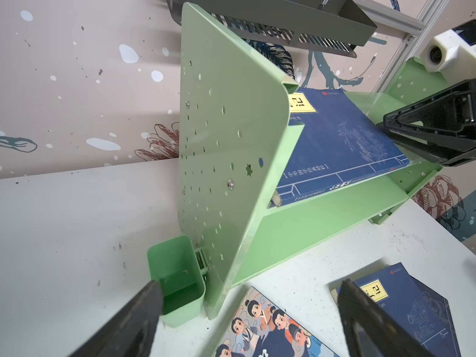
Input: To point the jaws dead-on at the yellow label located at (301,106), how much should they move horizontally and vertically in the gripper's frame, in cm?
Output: 6.6 right and 4.8 up
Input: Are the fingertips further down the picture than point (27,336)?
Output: no
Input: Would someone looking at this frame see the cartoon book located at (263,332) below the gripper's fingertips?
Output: yes
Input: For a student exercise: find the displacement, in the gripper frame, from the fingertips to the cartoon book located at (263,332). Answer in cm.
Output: 2.4 right, 25.8 down and 11.4 forward
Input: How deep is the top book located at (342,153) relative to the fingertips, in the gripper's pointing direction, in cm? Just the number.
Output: 13.4
